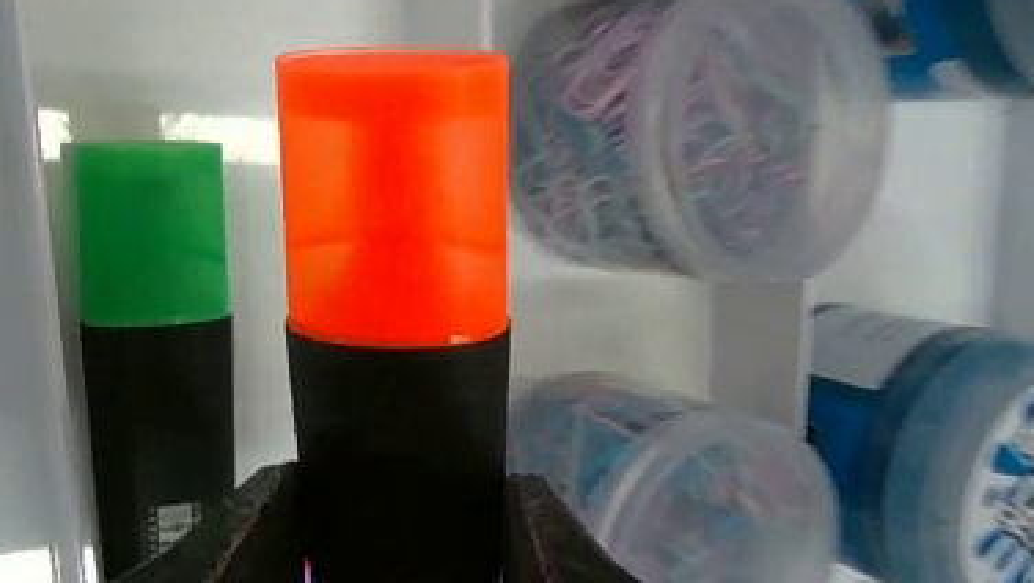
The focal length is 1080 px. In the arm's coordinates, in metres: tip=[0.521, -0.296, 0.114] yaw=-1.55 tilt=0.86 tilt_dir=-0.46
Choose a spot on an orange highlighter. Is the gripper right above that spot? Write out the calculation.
Orange highlighter: at (391, 136)
Going straight down, the gripper lands at: (402, 494)
Error right in the picture ≈ -0.014 m
Error up in the picture ≈ 0.046 m
Picture right, in the arm's axes = (cos(yaw), sin(yaw)) = (cos(-1.55), sin(-1.55)) = (0.021, -1.000)
Picture up, in the arm's axes = (-sin(yaw), cos(yaw)) = (1.000, 0.021)
Move = error right × picture right + error up × picture up = -0.014 × (0.021, -1.000) + 0.046 × (1.000, 0.021) = (0.046, 0.015) m
Target = tip + move = (0.521, -0.296) + (0.046, 0.015) = (0.567, -0.281) m
Distance to move = √(0.046² + 0.015²) = 0.048 m
Lined up (within 0.02 m)? 0.048 ≥ 0.02, so no
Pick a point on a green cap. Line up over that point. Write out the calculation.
Green cap: at (152, 268)
Going straight down, the gripper lands at: (402, 494)
Error right in the picture ≈ -0.019 m
Error up in the picture ≈ 0.029 m
Picture right, in the arm's axes = (cos(yaw), sin(yaw)) = (cos(-1.55), sin(-1.55)) = (0.021, -1.000)
Picture up, in the arm's axes = (-sin(yaw), cos(yaw)) = (1.000, 0.021)
Move = error right × picture right + error up × picture up = -0.019 × (0.021, -1.000) + 0.029 × (1.000, 0.021) = (0.029, 0.020) m
Target = tip + move = (0.521, -0.296) + (0.029, 0.020) = (0.550, -0.276) m
Distance to move = √(0.029² + 0.020²) = 0.035 m
Already lined up (within 0.02 m)? 0.035 ≥ 0.02, so no
